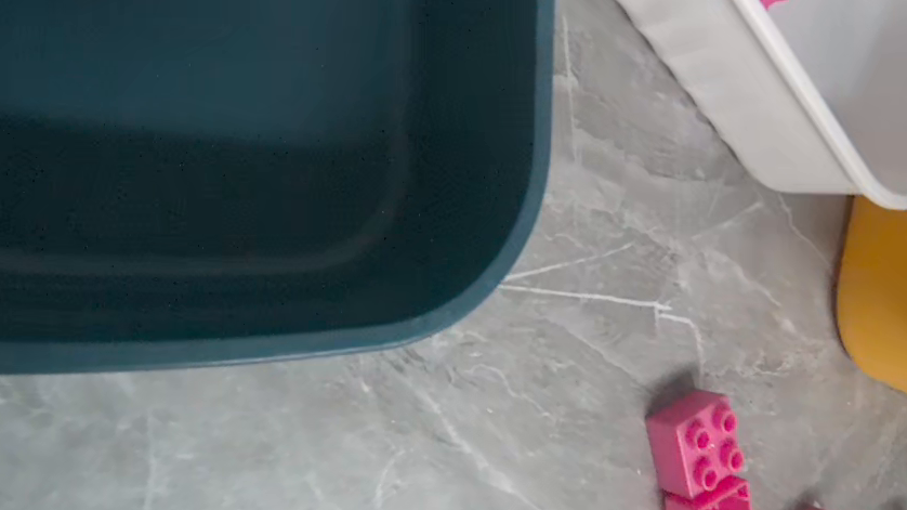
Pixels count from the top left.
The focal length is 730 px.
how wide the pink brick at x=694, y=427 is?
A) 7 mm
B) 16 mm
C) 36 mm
C
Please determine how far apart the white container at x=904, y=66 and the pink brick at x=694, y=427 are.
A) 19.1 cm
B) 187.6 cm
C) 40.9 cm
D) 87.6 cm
A
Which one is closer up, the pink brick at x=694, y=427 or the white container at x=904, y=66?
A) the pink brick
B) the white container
A
